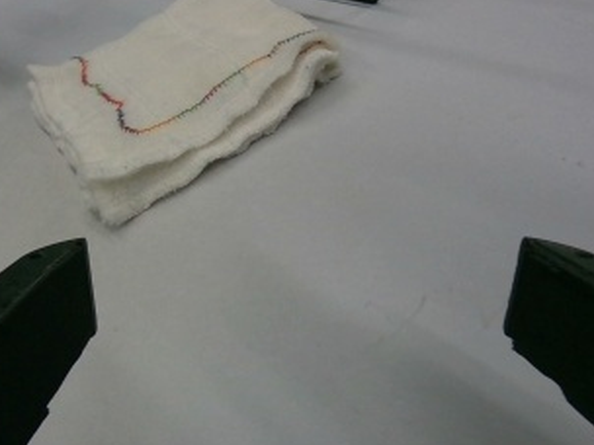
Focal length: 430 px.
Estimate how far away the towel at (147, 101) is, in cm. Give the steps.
Physical span ≈ 14.4 cm
Opposite edges: (62, 153), (294, 12)
Apparent span = √((294 - 62)² + (153 - 12)²) = 271 px
Depth = focal length × physical span / apparent span = 430 × 14.4 / 271 = 22.8 cm
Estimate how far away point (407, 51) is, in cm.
21.7
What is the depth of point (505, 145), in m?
0.17
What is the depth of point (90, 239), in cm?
18.6
